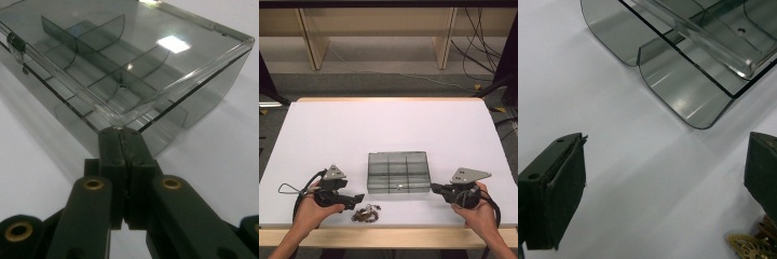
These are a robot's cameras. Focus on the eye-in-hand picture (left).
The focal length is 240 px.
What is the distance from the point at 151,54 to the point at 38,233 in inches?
6.87

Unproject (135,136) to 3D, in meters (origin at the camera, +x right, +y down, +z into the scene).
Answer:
(0.002, 0.003, 0.094)

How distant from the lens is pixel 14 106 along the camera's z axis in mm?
187

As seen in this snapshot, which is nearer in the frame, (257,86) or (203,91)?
(203,91)

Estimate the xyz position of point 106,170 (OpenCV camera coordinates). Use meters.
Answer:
(-0.008, 0.013, 0.074)

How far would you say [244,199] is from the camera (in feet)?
0.49

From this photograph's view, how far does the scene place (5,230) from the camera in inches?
2.03

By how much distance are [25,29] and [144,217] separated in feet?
0.72

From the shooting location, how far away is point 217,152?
0.17m

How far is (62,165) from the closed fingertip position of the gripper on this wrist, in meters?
0.06

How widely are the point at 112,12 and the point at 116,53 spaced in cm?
4.5

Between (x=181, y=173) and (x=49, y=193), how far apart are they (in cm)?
8.6

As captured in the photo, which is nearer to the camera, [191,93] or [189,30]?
[191,93]

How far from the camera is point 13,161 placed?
0.507 ft

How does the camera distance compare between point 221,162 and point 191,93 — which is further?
point 221,162

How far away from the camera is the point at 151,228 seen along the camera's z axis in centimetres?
7.4

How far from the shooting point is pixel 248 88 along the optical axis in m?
0.21

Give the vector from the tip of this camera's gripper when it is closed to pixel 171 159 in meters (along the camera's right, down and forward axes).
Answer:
(0.035, 0.014, 0.052)

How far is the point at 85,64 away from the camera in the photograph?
0.21 m

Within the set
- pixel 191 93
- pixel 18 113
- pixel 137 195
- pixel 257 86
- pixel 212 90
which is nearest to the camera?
pixel 137 195

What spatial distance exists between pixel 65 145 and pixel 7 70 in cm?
11.1

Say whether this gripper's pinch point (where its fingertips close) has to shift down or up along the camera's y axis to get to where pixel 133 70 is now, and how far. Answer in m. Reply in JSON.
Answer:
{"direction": "up", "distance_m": 0.054}

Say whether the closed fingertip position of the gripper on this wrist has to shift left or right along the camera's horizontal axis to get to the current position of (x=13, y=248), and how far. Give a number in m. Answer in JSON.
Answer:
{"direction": "left", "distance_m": 0.017}

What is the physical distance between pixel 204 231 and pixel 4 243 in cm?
4.4

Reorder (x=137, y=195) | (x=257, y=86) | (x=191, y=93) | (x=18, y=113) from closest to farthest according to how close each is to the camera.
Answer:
(x=137, y=195) < (x=191, y=93) < (x=18, y=113) < (x=257, y=86)

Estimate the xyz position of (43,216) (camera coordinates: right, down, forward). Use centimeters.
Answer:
(-5.1, 5.2, 13.4)

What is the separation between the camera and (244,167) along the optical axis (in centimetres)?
16.4
